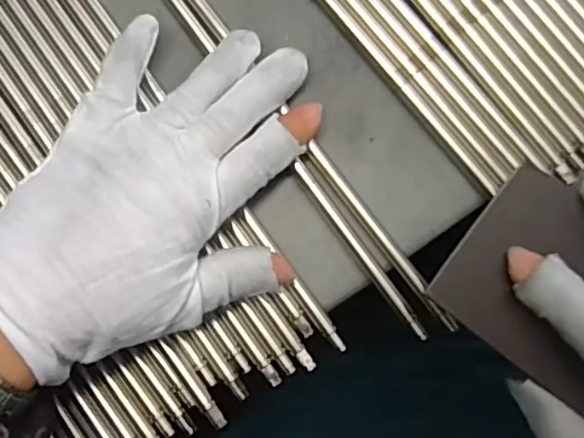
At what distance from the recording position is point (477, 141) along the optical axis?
0.910ft

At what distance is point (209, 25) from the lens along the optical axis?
0.278 metres

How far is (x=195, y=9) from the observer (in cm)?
27.9

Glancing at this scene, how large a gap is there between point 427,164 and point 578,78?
0.081 metres

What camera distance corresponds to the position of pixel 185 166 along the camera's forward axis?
0.240 metres

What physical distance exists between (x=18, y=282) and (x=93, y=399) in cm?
9.2

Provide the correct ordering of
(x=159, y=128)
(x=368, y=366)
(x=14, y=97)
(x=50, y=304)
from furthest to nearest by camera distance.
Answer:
1. (x=368, y=366)
2. (x=14, y=97)
3. (x=159, y=128)
4. (x=50, y=304)

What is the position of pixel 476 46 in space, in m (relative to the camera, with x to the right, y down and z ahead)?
(0.087, -0.082, 0.279)

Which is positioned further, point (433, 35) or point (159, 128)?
point (433, 35)

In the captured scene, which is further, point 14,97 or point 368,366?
point 368,366

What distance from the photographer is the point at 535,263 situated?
0.230 m

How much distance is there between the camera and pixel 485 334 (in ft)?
0.789

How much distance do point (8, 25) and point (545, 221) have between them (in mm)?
258

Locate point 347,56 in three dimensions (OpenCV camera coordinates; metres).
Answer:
(0.027, -0.079, 0.283)

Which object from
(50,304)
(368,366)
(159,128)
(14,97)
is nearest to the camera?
(50,304)

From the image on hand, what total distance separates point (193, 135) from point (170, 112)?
1.8 cm

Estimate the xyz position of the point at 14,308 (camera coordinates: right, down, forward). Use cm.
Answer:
(-9.2, 2.9, 19.5)

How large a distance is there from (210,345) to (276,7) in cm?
16.3

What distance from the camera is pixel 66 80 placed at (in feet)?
0.904

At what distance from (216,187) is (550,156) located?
15.4cm

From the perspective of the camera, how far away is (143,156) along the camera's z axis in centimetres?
23.6

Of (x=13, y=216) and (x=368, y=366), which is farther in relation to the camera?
(x=368, y=366)

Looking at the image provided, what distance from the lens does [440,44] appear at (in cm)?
27.8
